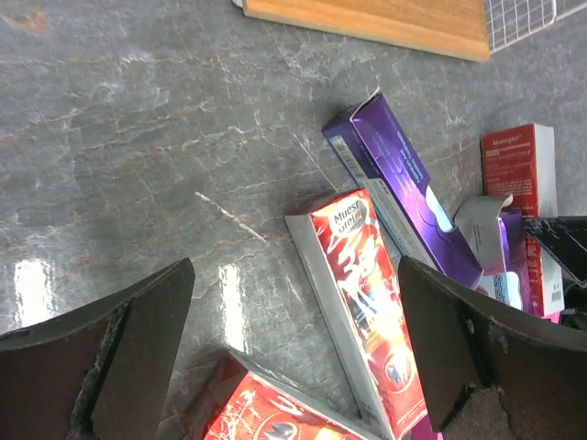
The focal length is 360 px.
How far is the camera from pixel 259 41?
0.916 ft

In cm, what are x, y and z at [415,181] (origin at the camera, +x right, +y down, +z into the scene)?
(9.4, -3.2, 28.7)

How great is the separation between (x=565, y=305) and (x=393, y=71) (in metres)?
0.35

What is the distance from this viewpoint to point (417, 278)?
0.12m

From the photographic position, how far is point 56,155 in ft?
0.70

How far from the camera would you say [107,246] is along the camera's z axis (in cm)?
22.4

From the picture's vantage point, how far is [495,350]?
7.5cm

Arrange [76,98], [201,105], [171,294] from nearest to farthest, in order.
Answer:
[171,294], [76,98], [201,105]

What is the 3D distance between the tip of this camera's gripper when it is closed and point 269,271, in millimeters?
130

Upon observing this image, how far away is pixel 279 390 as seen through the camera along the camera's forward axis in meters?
0.23

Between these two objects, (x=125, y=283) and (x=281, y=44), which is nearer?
(x=125, y=283)

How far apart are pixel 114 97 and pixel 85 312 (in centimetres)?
18.5

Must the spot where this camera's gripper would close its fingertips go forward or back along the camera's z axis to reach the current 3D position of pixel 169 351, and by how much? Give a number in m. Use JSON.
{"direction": "back", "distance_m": 0.027}

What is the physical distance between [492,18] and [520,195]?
0.20 metres

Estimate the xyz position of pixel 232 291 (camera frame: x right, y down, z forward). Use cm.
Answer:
(-4.8, 5.1, 26.2)

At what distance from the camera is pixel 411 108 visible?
35.6cm

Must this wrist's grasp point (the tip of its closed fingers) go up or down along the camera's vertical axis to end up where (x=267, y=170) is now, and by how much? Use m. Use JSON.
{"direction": "up", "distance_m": 0.058}

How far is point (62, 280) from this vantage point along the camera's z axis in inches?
8.36

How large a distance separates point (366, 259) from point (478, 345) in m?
0.19

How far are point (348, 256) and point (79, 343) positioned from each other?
0.21 m

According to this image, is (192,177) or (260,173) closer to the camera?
(192,177)

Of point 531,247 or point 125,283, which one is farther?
point 531,247

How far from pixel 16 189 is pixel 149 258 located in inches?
3.27

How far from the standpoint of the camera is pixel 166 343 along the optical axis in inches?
4.70

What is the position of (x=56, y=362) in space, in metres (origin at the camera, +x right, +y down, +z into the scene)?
(-0.045, 0.026, 0.066)

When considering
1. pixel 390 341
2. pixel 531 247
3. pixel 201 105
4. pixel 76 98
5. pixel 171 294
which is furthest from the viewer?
pixel 531 247

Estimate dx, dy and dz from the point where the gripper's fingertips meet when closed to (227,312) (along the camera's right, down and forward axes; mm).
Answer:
(-50, 47, 110)
